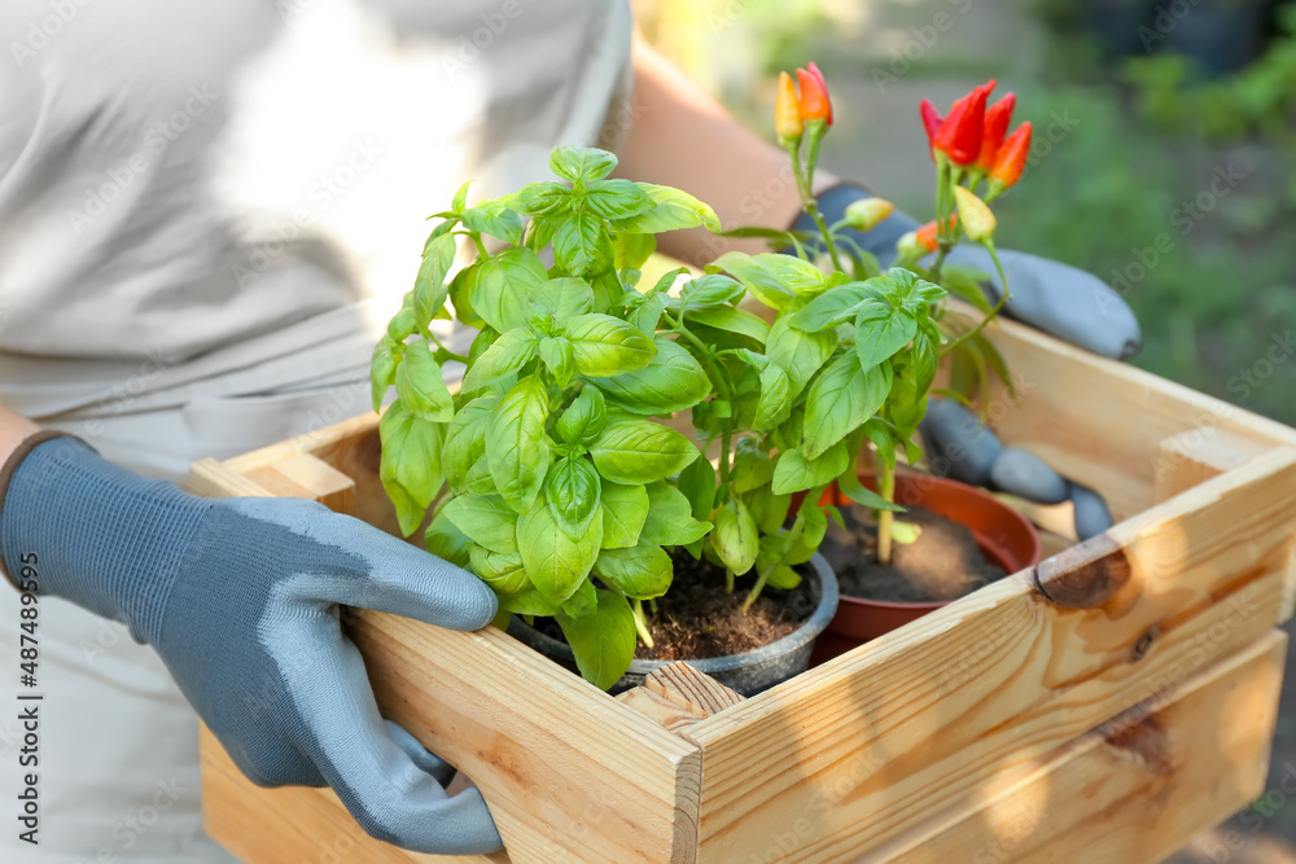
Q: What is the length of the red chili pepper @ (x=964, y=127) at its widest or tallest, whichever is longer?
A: 3.9cm.
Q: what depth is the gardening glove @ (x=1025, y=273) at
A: 100.9cm.
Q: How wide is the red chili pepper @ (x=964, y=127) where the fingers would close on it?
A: 1.7cm.
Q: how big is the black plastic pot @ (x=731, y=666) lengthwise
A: 12.7cm.
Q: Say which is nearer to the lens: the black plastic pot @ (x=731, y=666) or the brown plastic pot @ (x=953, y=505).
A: The black plastic pot.
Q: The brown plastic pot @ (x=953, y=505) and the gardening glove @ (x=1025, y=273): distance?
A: 13.0cm.
